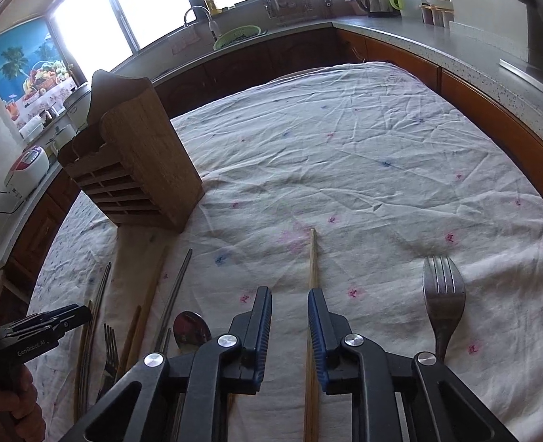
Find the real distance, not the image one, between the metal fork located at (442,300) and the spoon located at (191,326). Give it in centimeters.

16.0

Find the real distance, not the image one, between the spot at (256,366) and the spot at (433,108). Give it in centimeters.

34.3

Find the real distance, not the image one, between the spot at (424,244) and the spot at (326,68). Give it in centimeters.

43.1

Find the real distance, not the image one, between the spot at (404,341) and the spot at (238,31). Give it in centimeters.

174.2

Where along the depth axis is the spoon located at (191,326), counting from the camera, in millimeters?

148

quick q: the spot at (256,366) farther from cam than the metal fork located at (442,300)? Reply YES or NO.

NO.

